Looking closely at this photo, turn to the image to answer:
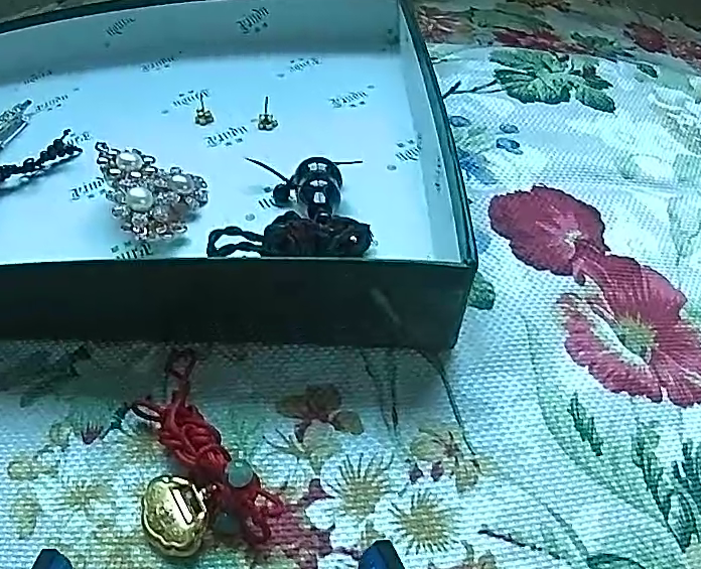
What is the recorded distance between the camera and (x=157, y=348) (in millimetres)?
178

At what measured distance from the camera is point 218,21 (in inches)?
12.10

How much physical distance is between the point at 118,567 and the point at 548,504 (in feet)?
0.36

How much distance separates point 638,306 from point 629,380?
3.3 cm

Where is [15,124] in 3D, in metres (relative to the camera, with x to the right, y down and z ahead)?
(-0.157, -0.086, 0.265)

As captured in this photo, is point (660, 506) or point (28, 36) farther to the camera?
point (28, 36)

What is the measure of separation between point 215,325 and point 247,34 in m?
0.20

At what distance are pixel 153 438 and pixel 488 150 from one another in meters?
0.18

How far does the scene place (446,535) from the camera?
0.14 m

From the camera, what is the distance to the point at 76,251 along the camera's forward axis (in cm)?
20.5

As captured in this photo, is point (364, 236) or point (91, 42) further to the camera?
point (91, 42)

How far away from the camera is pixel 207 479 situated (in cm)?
14.0

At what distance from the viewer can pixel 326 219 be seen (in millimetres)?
193

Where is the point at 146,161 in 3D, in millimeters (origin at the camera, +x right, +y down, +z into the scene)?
(-72, -47, 215)

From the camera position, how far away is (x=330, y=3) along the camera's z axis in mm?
302

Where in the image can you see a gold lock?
(175, 515)

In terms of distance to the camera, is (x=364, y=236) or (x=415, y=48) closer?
(x=364, y=236)

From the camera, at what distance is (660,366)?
0.592 ft
